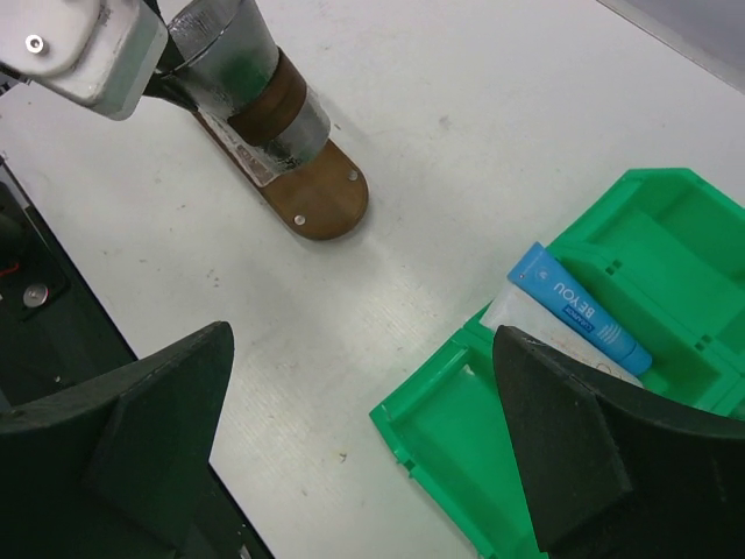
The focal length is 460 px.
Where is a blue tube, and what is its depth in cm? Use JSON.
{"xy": [537, 274], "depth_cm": 41.8}
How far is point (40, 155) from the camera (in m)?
0.601
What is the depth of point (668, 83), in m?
0.524
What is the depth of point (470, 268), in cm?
48.5
